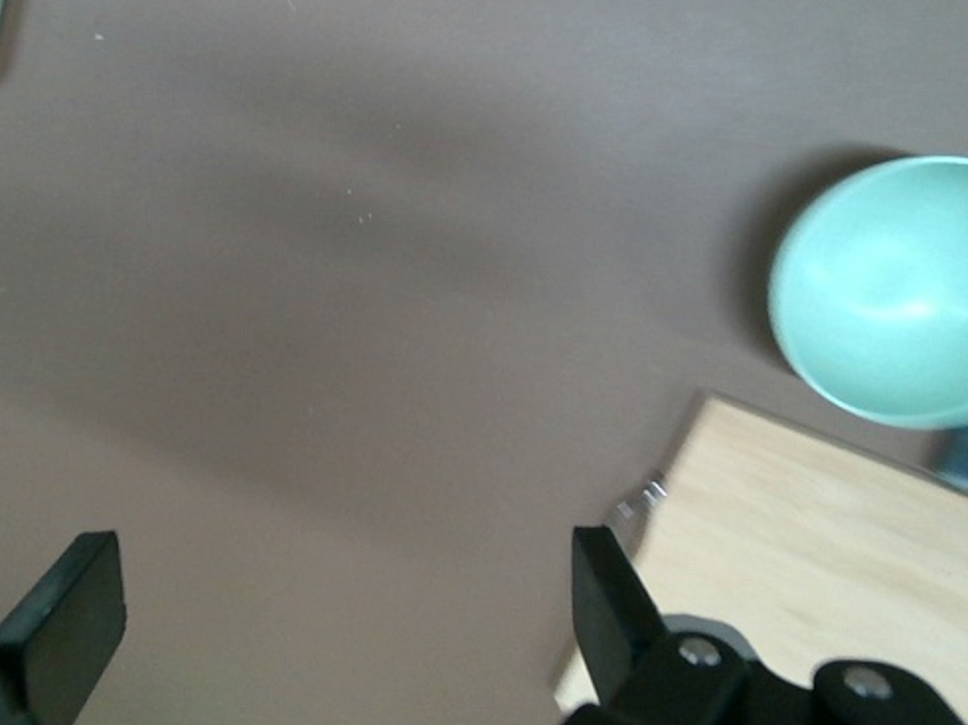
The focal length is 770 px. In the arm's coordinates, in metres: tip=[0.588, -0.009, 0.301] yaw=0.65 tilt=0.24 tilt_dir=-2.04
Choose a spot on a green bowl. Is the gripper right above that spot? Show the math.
Green bowl: at (897, 287)
Where the gripper would land: (486, 251)
Error right in the image ≈ 0.222 m
Error up in the image ≈ -0.010 m
Image right, in the arm's axes = (cos(yaw), sin(yaw)) = (cos(0.65), sin(0.65)) = (0.796, 0.605)
Image up, in the arm's axes = (-sin(yaw), cos(yaw)) = (-0.605, 0.796)
Move = error right × image right + error up × image up = 0.222 × (0.796, 0.605) + (-0.010) × (-0.605, 0.796) = (0.183, 0.126) m
Goal = tip + move = (0.588, -0.009) + (0.183, 0.126) = (0.771, 0.117) m
Distance to move = √(0.183² + 0.126²) = 0.222 m
Lined up (within 0.02 m)? 0.222 ≥ 0.02, so no
